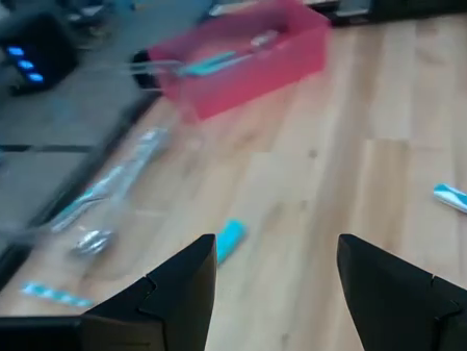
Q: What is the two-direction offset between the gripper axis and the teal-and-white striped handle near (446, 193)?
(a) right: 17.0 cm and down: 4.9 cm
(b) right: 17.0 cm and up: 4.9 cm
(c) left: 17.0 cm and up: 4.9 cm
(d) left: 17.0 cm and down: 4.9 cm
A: a
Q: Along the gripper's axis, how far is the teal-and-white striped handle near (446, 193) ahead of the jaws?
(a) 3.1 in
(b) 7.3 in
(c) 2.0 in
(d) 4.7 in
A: b
